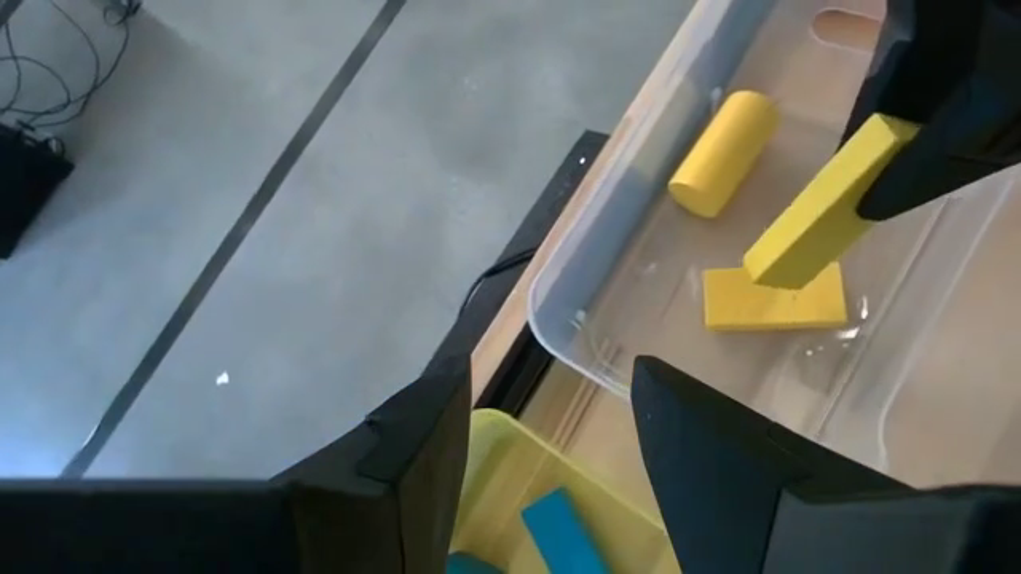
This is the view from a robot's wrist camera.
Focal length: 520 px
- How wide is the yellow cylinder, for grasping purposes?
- 3.1 centimetres
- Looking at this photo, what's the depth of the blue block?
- 24.5 centimetres
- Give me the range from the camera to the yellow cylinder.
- 25.8 centimetres
